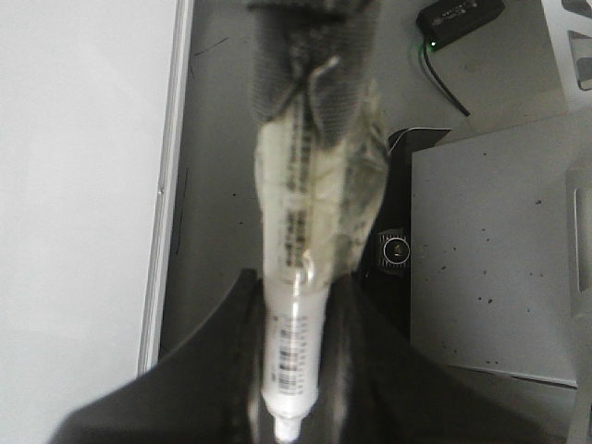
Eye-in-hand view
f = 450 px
So how far away from us is point 492,139 in this picture? Roughly is fine. Reply in plain English.
From the look of it, point 492,139 is 62cm from the camera.
What depth would a depth sensor at the camera report for point 449,266? Roughly is fine. Reply in plain English.
The depth at point 449,266 is 69cm.
For point 340,396 and point 204,180, whose distance to the camera is larger? Reply in plain English.
Between point 340,396 and point 204,180, the object deeper in the scene is point 204,180.
What's the range from the camera to point 109,215? Roughly is fine. Reply in plain English.
In camera coordinates, point 109,215 has a depth of 33cm.
Can you tell how far point 25,188 is from the camera? Roughly is fine. Reply in plain English.
The camera is separated from point 25,188 by 28cm.
What depth would a depth sensor at the camera report for point 195,397? Roughly is fine. Reply in plain English.
The distance from the camera to point 195,397 is 6cm.
